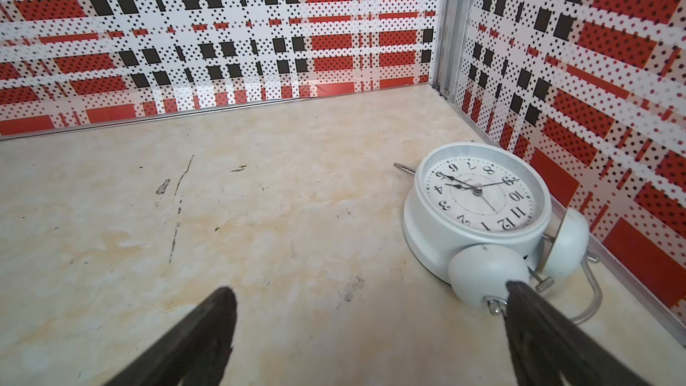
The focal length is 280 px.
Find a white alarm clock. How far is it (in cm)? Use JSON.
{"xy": [478, 201], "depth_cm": 22.4}
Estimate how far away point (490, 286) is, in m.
0.169
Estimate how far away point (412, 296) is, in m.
0.211
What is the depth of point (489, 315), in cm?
20.0
